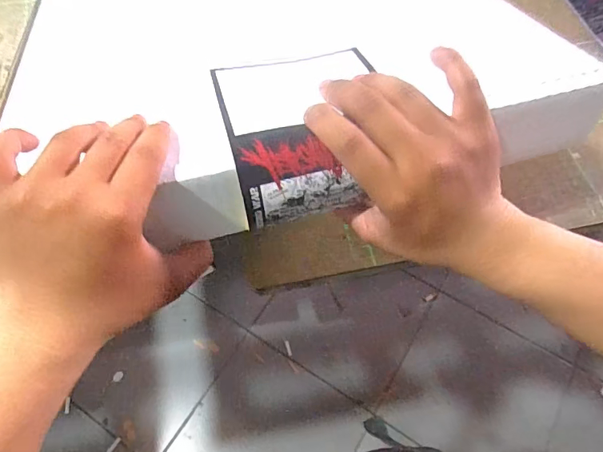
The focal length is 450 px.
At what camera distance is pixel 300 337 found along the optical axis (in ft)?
4.179

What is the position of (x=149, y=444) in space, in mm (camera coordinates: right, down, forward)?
(-394, 566, 1154)

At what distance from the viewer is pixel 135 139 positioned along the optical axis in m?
0.222

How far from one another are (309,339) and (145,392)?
46.4 centimetres

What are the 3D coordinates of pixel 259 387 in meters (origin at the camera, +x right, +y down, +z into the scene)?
(-0.116, 0.447, 1.232)

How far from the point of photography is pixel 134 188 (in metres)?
0.197

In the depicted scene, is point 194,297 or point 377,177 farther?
point 194,297

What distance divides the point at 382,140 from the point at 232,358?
1.120 m

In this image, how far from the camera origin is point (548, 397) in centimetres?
110.8

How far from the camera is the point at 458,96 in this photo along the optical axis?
22.7cm

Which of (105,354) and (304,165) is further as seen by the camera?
(105,354)

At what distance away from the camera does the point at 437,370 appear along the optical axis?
121.3 centimetres

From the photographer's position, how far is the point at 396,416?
1.208m

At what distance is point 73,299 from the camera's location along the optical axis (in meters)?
0.196

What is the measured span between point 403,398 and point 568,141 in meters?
0.976

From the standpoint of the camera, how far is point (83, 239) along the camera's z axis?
19.1 centimetres

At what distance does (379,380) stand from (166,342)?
59.6 cm

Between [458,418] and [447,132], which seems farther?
[458,418]

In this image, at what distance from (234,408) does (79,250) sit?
1.129m

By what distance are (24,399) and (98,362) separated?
1.104m

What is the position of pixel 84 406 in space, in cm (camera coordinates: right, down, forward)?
(-54.7, 45.6, 112.4)
